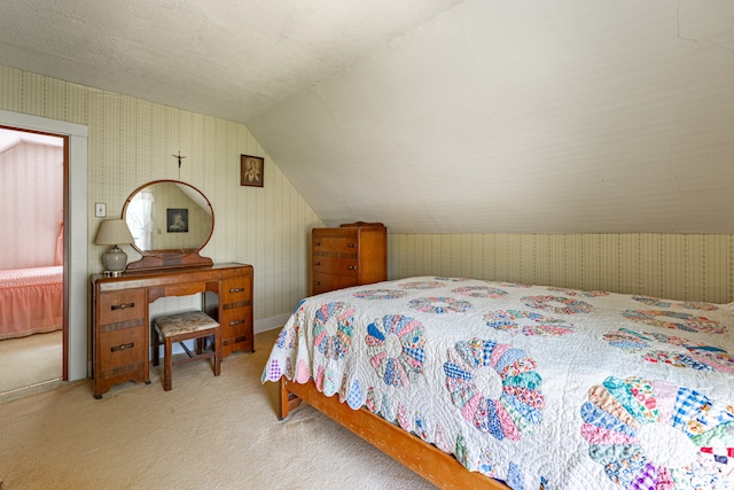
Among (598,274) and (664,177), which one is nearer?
(664,177)

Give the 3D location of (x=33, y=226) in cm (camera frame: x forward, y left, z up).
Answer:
(410, 413, 23)

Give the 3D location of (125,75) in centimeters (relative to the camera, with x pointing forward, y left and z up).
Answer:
(244, 178, 125)

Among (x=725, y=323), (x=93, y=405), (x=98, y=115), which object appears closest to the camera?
(x=725, y=323)

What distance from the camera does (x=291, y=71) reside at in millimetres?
2400

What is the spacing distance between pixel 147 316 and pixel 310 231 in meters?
2.11

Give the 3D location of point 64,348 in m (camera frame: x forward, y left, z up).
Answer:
(2.61, 2.39, -0.81)

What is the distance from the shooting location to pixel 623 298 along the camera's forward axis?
1984 mm

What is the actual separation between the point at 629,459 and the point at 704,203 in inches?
75.8

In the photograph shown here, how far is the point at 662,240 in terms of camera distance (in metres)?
2.28

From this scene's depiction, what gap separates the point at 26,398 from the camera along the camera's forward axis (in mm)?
2340

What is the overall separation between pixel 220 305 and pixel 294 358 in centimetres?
130

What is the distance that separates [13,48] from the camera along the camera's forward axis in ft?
6.88

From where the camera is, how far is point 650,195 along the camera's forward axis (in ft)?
6.84

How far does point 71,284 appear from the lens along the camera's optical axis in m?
2.62

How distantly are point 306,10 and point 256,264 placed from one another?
2.65m

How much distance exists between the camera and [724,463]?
761mm

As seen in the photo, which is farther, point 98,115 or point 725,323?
point 98,115

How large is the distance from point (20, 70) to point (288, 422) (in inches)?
123

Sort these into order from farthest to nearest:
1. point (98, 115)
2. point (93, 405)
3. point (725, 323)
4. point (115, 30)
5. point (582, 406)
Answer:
point (98, 115)
point (93, 405)
point (115, 30)
point (725, 323)
point (582, 406)

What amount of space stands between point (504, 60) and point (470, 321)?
55.8 inches

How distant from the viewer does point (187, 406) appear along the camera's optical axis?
2.23 m

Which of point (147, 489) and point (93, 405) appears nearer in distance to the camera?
point (147, 489)
